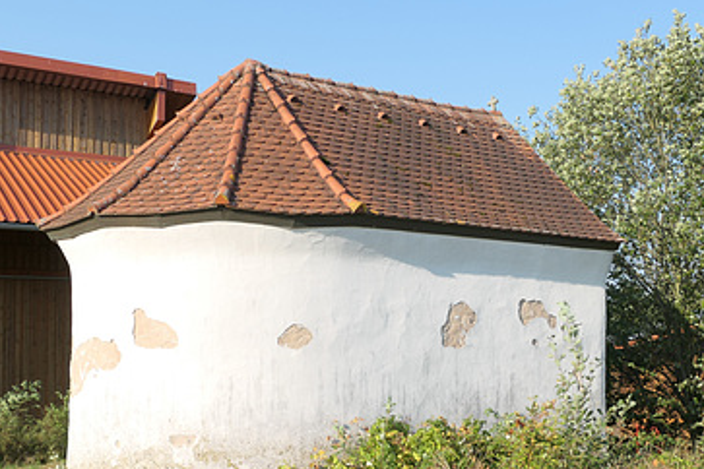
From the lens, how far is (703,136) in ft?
38.6

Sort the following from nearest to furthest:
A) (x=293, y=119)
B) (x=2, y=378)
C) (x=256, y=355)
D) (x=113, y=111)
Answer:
(x=256, y=355)
(x=293, y=119)
(x=2, y=378)
(x=113, y=111)

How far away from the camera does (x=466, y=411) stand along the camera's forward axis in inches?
332

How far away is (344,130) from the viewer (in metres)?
9.77

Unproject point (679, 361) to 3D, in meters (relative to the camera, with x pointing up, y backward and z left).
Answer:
(-1.91, -11.79, -4.93)

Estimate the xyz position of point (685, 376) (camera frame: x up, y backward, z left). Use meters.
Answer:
(-2.13, -11.70, -4.98)

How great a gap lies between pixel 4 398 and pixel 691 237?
33.5 ft

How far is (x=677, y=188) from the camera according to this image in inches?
468

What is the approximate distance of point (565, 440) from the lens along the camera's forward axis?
6.39m

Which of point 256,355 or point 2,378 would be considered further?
point 2,378

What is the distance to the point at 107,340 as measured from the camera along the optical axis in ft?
26.7

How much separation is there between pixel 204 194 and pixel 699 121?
8.29m

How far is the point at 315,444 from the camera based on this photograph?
25.1ft

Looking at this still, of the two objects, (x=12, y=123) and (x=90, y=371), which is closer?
(x=90, y=371)

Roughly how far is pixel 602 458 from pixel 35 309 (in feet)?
27.7

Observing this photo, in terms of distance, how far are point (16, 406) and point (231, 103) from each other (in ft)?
18.5

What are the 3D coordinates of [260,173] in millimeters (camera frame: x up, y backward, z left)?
(619, -8316, 934)

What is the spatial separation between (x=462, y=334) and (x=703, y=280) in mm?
5059

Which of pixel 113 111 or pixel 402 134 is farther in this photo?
pixel 113 111

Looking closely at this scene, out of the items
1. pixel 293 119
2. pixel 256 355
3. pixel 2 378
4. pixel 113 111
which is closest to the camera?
pixel 256 355

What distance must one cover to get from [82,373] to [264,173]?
2852 mm

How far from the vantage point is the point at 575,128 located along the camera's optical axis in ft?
48.3

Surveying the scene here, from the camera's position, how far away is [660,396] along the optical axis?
11.6 meters
